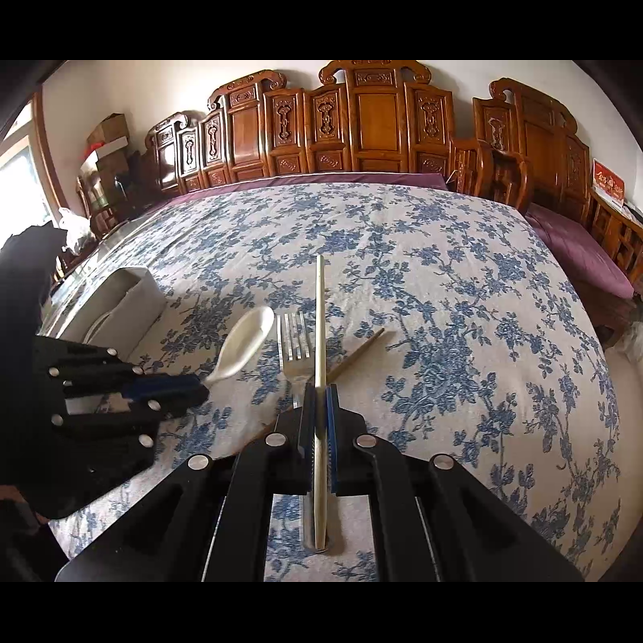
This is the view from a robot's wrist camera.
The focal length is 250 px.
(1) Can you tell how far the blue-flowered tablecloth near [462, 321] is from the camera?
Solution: From where the picture was taken, the blue-flowered tablecloth near [462, 321] is about 200 mm away.
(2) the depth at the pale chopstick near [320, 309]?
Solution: The camera depth at the pale chopstick near [320, 309] is 163 mm.
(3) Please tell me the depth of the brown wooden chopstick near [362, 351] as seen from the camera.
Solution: The brown wooden chopstick near [362, 351] has a depth from the camera of 193 mm.
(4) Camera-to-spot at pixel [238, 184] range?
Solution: The camera is separated from the spot at pixel [238, 184] by 1094 mm.
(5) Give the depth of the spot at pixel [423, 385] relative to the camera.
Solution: The camera depth at the spot at pixel [423, 385] is 168 mm.
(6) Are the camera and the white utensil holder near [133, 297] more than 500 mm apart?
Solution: no
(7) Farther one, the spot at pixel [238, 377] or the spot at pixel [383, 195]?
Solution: Comparing the spot at pixel [383, 195] and the spot at pixel [238, 377], the more distant object is the spot at pixel [383, 195].
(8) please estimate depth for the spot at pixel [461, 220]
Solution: The camera is separated from the spot at pixel [461, 220] by 335 mm.
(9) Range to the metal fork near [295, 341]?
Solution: In this image, the depth of the metal fork near [295, 341] is roughly 208 mm.
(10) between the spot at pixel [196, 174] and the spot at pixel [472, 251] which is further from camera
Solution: In terms of distance to the camera, between the spot at pixel [196, 174] and the spot at pixel [472, 251] the larger belongs to the spot at pixel [196, 174].
